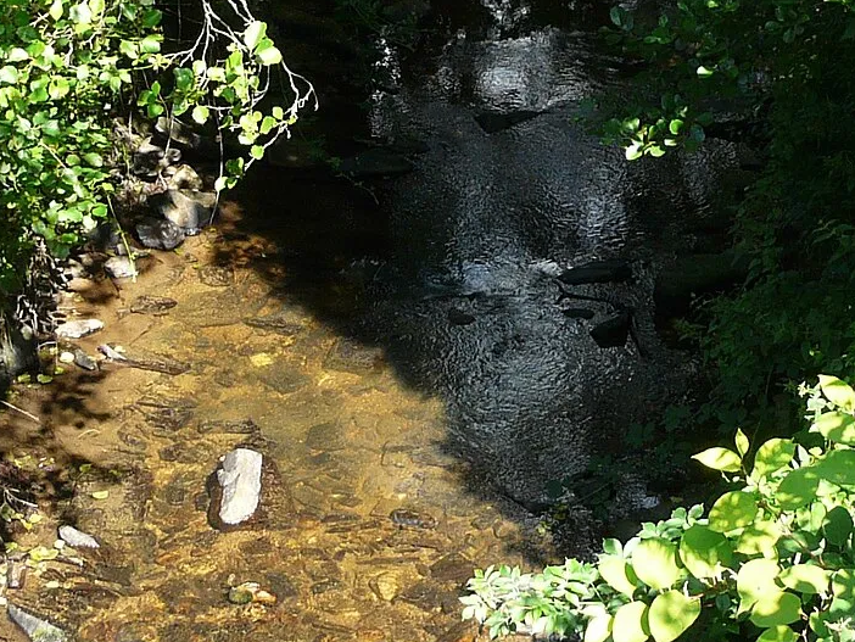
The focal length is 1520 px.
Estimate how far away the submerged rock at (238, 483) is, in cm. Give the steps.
Edges: (239, 447), (236, 526)
Actual size ~ 34.7 cm
Size in pixels = sqrt((239 - 236)**2 + (526 - 447)**2) = 79 px
Depth = focal length * actual size / size in pixels = 1520 * 34.7 / 79 = 667.6 cm
